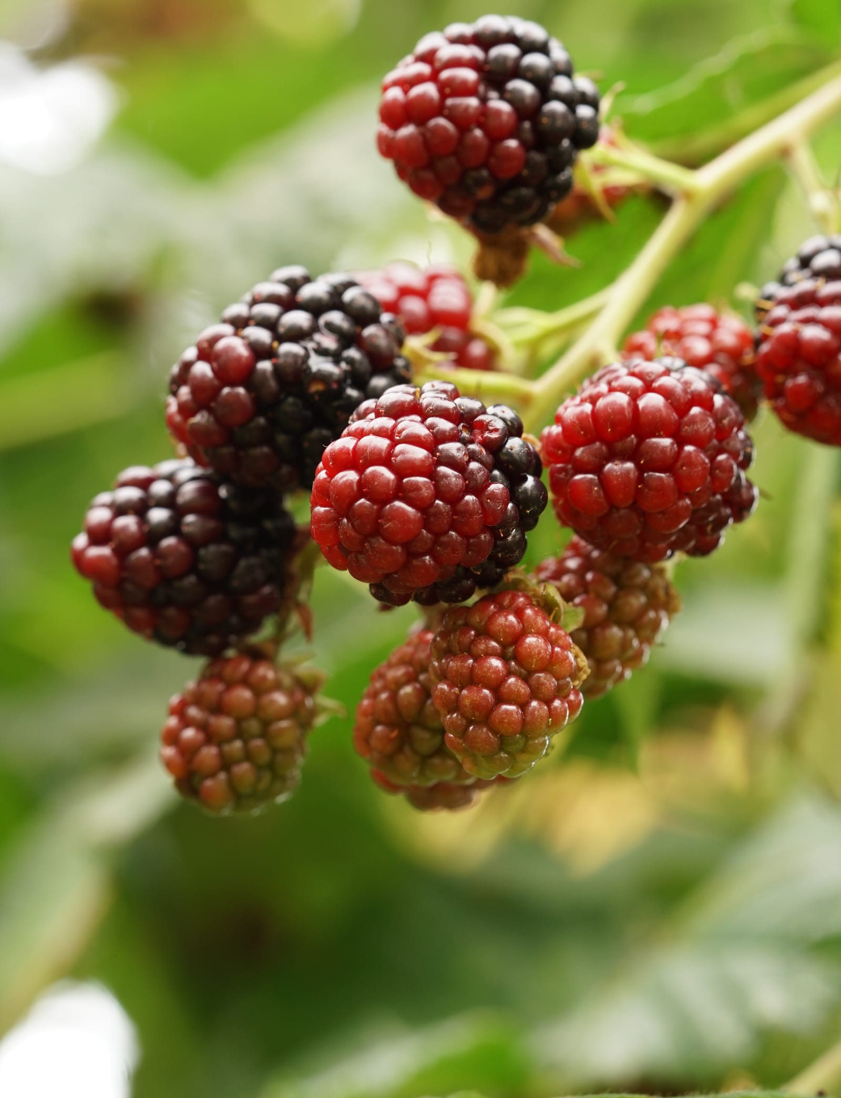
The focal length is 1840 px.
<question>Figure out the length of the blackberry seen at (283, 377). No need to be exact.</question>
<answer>About 2cm.</answer>
